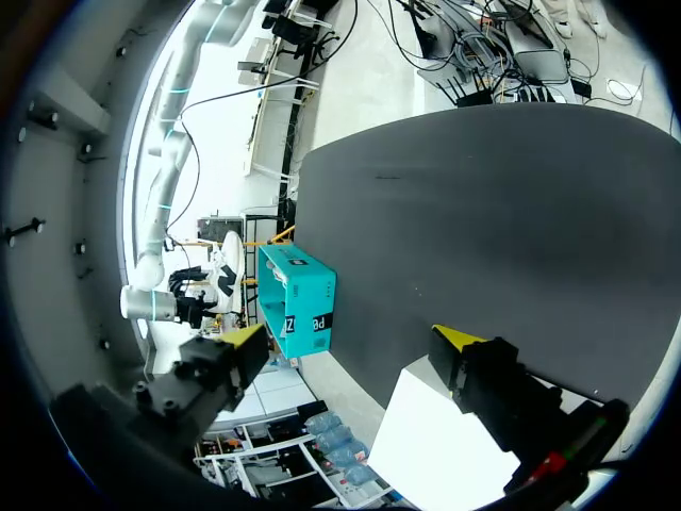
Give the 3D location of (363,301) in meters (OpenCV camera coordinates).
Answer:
(0.045, 0.132, 0.564)

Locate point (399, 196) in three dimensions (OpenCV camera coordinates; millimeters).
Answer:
(112, -112, 449)

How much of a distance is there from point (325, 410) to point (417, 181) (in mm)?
3103

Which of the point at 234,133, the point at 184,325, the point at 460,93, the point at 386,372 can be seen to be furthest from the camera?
the point at 184,325

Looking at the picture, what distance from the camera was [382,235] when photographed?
49.9 cm

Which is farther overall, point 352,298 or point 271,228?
point 271,228

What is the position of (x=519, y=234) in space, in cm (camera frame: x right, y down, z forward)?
(24.7, -2.2, 24.7)

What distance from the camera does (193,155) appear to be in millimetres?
2429

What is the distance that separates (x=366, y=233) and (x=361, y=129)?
162.9 centimetres

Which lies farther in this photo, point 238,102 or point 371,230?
point 238,102

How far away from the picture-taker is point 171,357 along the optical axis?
105.60 inches

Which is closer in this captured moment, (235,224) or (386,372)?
(386,372)

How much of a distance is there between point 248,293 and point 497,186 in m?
3.416

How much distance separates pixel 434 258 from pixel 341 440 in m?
2.713

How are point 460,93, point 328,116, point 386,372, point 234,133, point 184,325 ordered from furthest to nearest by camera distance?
point 184,325, point 234,133, point 328,116, point 460,93, point 386,372

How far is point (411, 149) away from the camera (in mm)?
412

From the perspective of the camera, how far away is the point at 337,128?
213.6cm

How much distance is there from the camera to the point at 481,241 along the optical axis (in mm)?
303

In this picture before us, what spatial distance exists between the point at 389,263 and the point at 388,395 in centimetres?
34.0

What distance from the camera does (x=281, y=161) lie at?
3262 mm

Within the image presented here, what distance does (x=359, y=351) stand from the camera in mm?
579

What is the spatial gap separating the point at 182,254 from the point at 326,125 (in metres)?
2.692

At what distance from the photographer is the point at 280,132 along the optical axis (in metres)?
3.118
